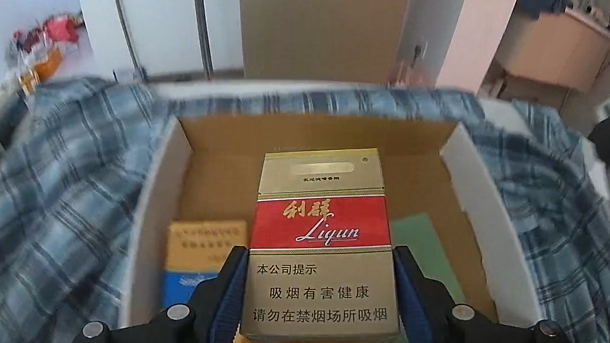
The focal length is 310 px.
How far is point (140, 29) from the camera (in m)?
1.247
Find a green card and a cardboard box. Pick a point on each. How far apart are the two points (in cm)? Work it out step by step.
Green card: pixel (414, 231), depth: about 21.2 cm
Cardboard box: pixel (319, 278), depth: about 10.7 cm
Difference in the image plane: about 6.8 cm
Depth difference = 21.2 - 10.7 = 10.5 cm
Straight-line distance = sqrt(difference in the image plane^2 + depth difference^2) = sqrt(6.8^2 + 10.5^2) = 12.5 cm
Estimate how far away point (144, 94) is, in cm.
28.5
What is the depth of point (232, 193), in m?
0.228
